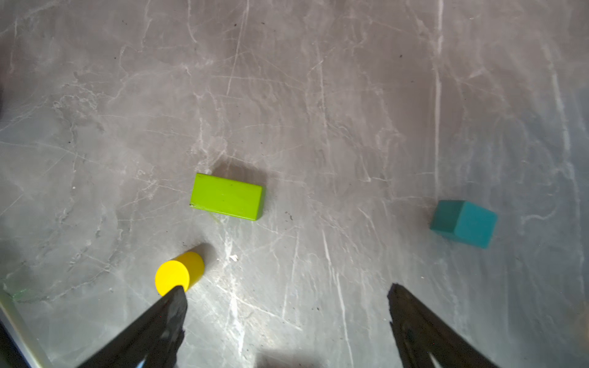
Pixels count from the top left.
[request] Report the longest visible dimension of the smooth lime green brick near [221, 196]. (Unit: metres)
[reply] 0.063 meters
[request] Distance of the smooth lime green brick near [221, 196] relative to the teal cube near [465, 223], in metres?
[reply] 0.208 meters
